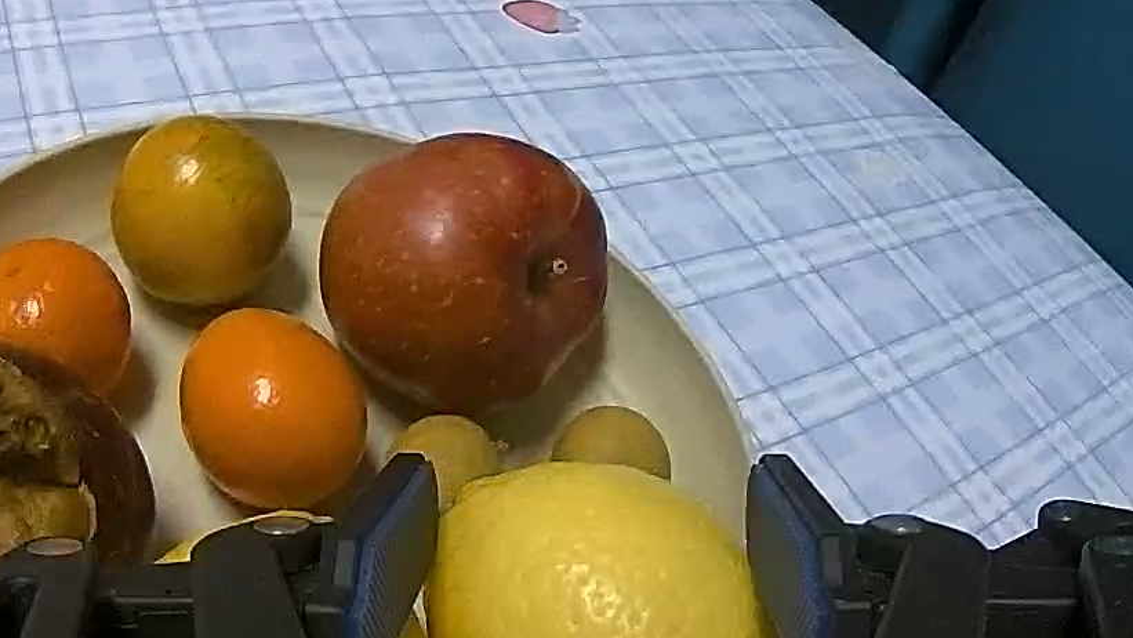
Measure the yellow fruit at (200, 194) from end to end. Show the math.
Real size ~ 4.2 cm
Edge pixels: (200, 116), (200, 304)
Size in pixels = 304 - 116 = 188 px
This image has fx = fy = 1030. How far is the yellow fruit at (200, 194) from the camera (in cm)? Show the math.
Distance = focal length * real size / size in pixels = 1030 * 4.2 / 188 = 23.0 cm
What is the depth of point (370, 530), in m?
0.11
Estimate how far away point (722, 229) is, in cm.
33.5
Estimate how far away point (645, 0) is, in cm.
44.3
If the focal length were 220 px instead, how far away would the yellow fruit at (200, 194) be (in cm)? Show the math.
Distance = focal length * real size / size in pixels = 220 * 4.2 / 188 = 4.9 cm
